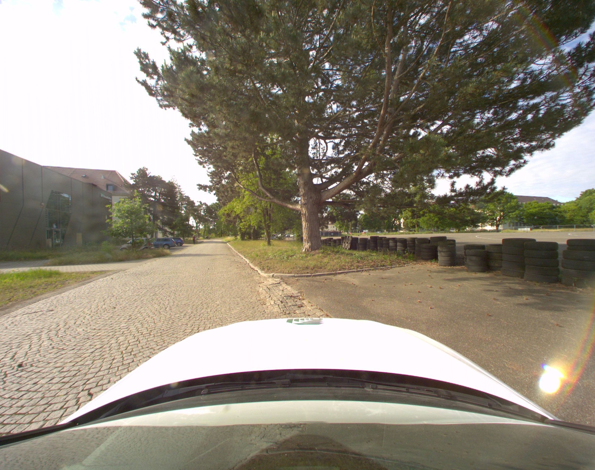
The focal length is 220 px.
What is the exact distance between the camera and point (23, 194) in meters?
23.8

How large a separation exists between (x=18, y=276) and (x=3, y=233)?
22292mm

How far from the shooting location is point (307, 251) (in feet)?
36.9

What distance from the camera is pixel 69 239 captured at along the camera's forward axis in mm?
30813

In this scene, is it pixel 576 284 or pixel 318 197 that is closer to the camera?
pixel 576 284

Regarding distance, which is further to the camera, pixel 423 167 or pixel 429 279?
pixel 429 279

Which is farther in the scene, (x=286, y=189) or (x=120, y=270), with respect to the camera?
(x=286, y=189)

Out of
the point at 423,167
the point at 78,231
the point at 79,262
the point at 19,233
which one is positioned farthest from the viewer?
the point at 78,231

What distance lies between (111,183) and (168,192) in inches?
579

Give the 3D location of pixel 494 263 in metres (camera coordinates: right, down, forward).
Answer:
(6.55, 1.00, 7.56)

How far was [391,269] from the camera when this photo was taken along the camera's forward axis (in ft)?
28.1

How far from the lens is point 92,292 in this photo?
20.3 ft

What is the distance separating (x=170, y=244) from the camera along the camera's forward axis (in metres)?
29.4

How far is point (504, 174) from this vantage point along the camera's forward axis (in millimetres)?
8927

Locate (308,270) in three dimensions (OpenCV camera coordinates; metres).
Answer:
(0.25, 1.31, 8.07)

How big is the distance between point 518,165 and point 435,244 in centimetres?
423

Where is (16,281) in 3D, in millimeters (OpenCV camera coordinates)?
(-10429, 1719, 8151)

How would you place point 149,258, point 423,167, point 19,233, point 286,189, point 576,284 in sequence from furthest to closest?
point 19,233 > point 286,189 > point 149,258 > point 576,284 > point 423,167

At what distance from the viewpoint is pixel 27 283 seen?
7.79 m

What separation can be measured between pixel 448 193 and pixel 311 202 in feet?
23.3

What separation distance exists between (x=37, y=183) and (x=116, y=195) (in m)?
31.0

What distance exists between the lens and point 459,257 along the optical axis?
10978mm

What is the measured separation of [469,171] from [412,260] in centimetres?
541
